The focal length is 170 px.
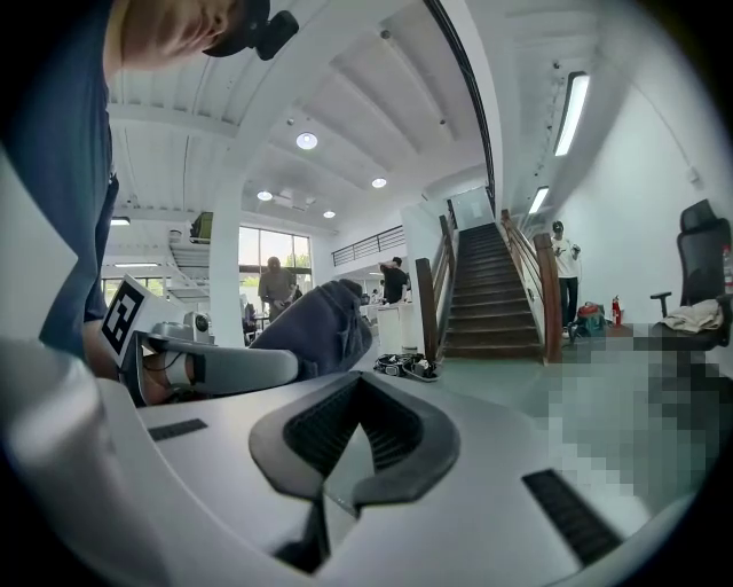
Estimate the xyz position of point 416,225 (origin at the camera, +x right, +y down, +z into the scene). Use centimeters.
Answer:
(76.5, -93.4, 242.4)

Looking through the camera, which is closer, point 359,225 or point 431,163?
point 431,163

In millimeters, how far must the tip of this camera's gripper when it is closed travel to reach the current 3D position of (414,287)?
2168

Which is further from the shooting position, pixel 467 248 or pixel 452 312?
pixel 467 248

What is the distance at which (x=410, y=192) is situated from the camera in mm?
6172

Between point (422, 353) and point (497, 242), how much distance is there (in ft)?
11.554

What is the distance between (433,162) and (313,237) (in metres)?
6.397

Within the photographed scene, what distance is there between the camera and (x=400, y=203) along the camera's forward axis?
6.517 meters

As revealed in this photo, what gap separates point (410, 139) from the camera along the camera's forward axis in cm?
470.6

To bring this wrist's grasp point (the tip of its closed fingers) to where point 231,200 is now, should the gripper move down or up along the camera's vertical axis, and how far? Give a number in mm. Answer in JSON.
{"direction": "up", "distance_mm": 940}

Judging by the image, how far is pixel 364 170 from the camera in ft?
18.915

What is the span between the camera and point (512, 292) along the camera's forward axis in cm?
218.2

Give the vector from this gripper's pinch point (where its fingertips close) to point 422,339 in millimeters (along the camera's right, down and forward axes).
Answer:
(745, 609, 2011)

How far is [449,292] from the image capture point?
2955 mm

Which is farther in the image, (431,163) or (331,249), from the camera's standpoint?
(331,249)

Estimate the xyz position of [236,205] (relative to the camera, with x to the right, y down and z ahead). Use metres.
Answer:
(-1.283, -0.828, 1.410)

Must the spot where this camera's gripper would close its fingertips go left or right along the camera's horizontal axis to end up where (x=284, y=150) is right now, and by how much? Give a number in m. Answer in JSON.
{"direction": "left", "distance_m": 2.379}

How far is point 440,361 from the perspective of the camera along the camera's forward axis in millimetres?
1943

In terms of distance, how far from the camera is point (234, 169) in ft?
4.448

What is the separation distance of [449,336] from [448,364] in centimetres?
47.4

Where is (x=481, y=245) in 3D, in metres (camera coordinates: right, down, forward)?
(2.937, -1.066, 3.809)

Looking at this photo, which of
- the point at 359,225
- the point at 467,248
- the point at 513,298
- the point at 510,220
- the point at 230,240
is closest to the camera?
the point at 230,240

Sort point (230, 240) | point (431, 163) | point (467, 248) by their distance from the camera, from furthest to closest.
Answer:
point (431, 163) > point (467, 248) > point (230, 240)

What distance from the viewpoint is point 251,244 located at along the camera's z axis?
6497mm

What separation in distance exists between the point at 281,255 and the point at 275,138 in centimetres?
489.1

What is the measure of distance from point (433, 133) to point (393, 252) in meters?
4.587

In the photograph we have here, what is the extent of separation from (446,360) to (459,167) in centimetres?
628.3
